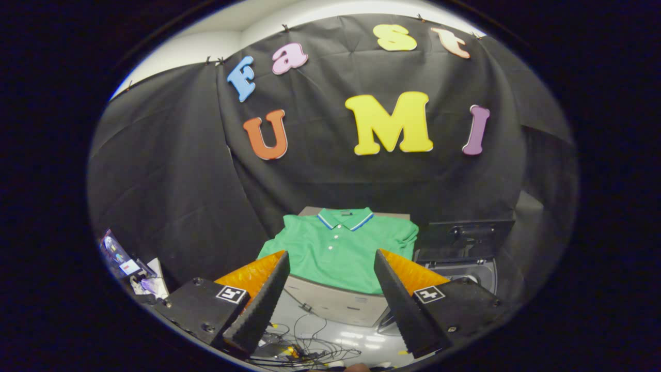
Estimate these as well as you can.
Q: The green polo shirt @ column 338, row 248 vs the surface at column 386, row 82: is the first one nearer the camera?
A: yep
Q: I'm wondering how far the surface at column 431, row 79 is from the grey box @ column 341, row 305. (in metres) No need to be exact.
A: 0.99 metres
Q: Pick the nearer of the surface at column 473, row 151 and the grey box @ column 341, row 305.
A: the grey box @ column 341, row 305
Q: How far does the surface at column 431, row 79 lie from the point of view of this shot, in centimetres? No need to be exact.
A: 47 centimetres
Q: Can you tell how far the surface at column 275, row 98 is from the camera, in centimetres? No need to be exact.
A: 71 centimetres
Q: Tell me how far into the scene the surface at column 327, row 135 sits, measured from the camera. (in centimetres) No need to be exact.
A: 76 centimetres
